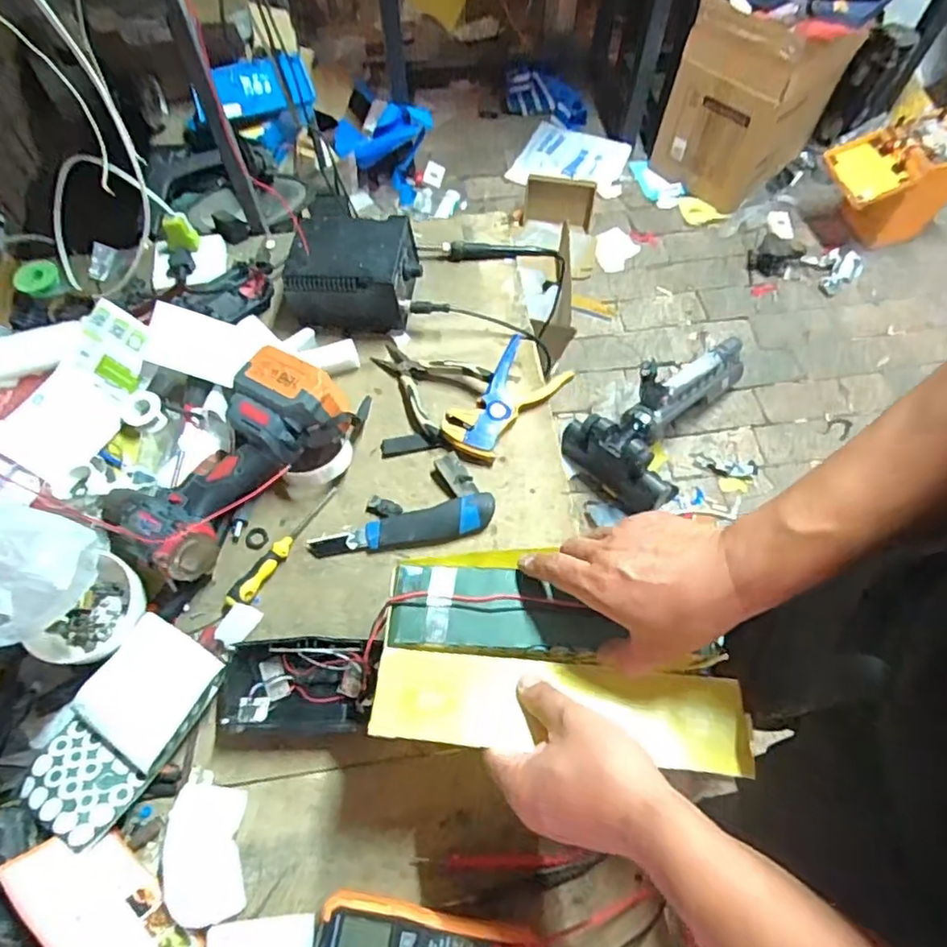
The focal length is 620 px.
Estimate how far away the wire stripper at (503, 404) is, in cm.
73.1
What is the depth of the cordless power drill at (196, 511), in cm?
65.8
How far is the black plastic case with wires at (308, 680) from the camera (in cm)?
58.7
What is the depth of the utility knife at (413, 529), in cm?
66.3
